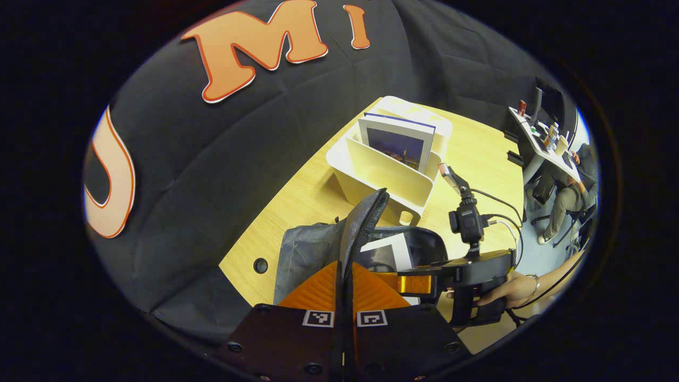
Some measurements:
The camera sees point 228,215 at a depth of 406 millimetres.
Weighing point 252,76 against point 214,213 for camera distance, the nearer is point 252,76.
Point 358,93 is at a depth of 612 millimetres.
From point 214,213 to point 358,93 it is 717 millimetres.
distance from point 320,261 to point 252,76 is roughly 511 millimetres
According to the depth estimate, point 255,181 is 446 millimetres from the camera.
